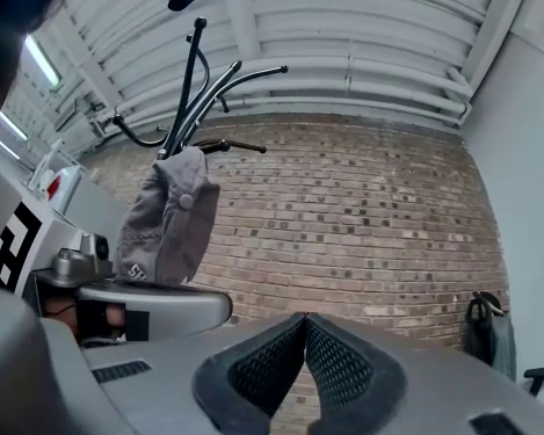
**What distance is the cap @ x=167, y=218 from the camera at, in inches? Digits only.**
7.3

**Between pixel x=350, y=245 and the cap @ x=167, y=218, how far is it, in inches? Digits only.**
33.0

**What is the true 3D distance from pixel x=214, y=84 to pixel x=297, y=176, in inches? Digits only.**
29.5

